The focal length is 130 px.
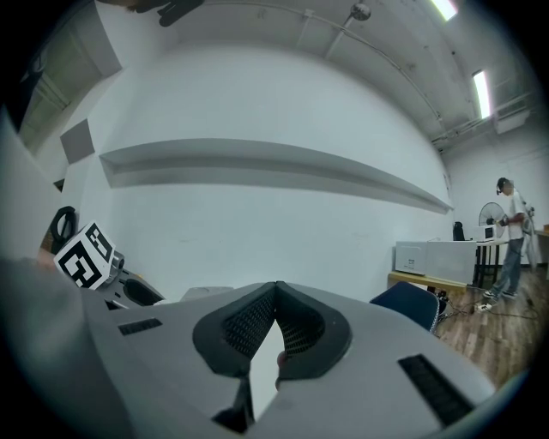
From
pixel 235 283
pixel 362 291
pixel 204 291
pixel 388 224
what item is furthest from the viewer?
pixel 388 224

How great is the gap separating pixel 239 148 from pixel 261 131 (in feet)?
0.419

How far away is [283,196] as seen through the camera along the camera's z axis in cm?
67.7

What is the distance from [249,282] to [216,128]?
2.396ft

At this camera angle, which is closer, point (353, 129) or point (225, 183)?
point (225, 183)

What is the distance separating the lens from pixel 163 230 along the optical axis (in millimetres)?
517

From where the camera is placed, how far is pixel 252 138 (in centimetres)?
50.3

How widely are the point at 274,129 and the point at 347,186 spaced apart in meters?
0.590

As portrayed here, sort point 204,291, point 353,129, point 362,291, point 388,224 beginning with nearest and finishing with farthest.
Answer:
point 204,291
point 353,129
point 362,291
point 388,224

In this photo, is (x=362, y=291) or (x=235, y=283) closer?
(x=235, y=283)

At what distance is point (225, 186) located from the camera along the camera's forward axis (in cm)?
61.2

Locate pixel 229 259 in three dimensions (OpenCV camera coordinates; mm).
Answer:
(-221, 190, 581)

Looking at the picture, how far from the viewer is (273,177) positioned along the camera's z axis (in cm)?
67.5

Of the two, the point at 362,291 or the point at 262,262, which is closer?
the point at 262,262

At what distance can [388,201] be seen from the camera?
35.42 inches

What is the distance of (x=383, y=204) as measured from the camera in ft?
2.879

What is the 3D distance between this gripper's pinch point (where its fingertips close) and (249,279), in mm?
554

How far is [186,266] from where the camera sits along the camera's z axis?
20.76 inches

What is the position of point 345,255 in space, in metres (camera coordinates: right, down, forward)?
(0.427, 0.221, 0.733)

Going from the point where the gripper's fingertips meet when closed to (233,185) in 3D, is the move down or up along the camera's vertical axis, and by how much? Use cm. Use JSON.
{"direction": "up", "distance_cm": 22.3}

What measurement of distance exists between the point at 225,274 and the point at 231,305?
0.589 metres

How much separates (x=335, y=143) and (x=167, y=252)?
102.9 centimetres

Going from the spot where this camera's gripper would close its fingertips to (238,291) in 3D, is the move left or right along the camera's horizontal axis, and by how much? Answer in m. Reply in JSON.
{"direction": "left", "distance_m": 0.020}

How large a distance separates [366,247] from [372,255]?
0.311 feet

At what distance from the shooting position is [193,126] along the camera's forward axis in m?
0.450

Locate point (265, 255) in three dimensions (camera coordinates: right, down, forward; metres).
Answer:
(-0.053, 0.175, 0.623)

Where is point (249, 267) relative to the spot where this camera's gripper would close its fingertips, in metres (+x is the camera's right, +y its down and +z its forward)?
(-0.123, 0.177, 0.491)
